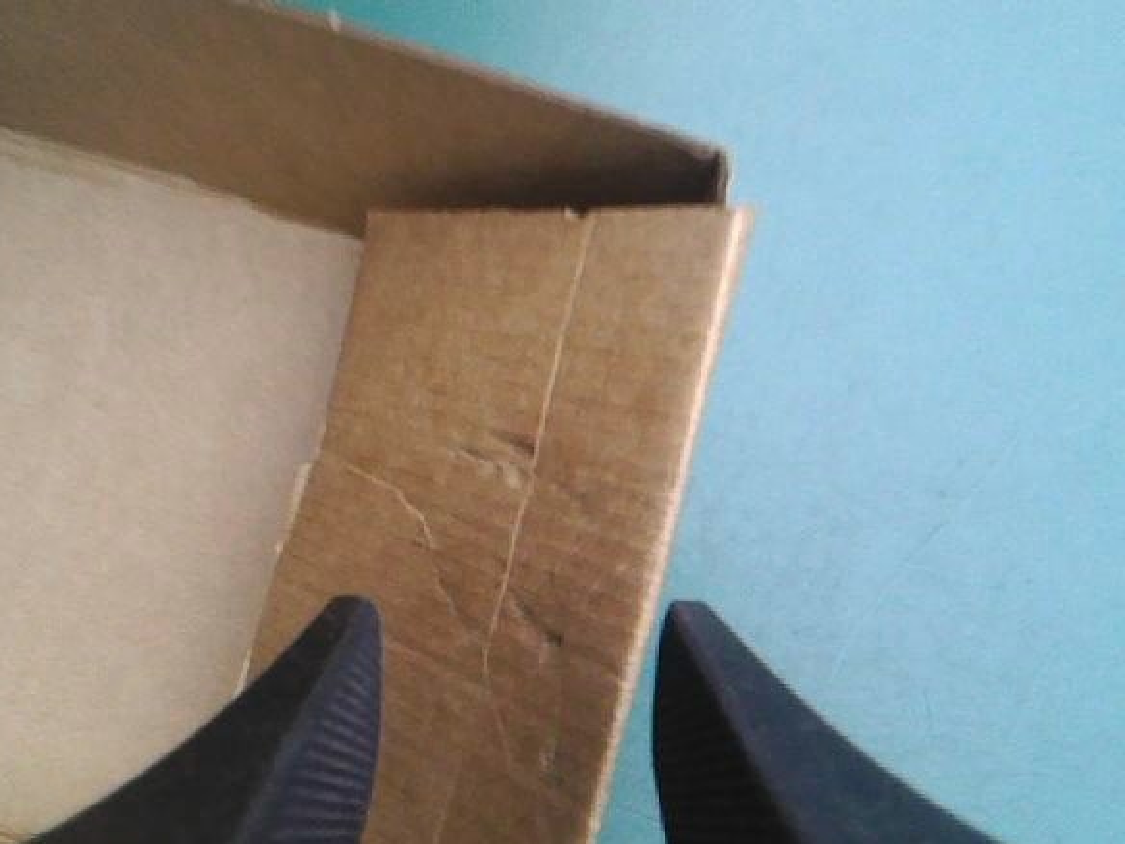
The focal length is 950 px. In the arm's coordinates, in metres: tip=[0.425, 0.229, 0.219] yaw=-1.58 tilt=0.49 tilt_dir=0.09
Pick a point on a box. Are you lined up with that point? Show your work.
Box: at (287, 309)
Where the gripper would land: (524, 634)
Offset right in the image: about -0.068 m
Offset up in the image: about 0.075 m
Image right, in the arm's axes = (cos(yaw), sin(yaw)) = (cos(-1.58), sin(-1.58)) = (-0.009, -1.000)
Image up, in the arm's axes = (-sin(yaw), cos(yaw)) = (1.000, -0.009)
Move = offset right * image right + offset up * image up = -0.068 * (-0.009, -1.000) + 0.075 * (1.000, -0.009) = (0.076, 0.067) m
New position = tip + move = (0.425, 0.229) + (0.076, 0.067) = (0.501, 0.296) m
Distance to move = sqrt(0.076^2 + 0.067^2) = 0.101 m
Lined up (within 0.02 m)? 0.101 >= 0.02, so no
